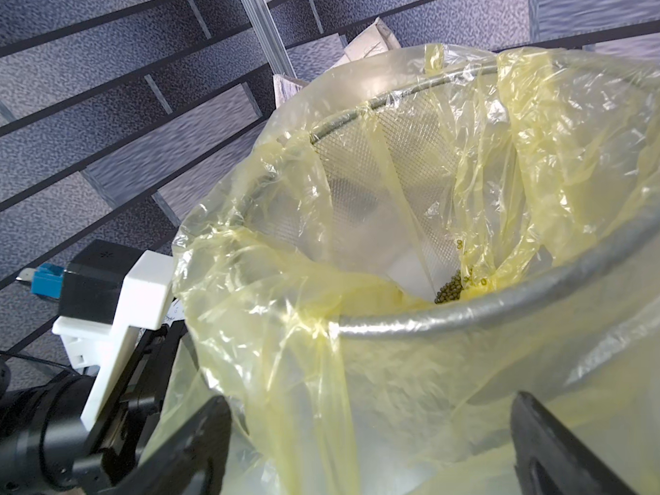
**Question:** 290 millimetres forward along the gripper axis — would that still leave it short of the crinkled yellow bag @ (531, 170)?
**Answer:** No.

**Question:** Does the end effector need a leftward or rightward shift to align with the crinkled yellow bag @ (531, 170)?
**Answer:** right

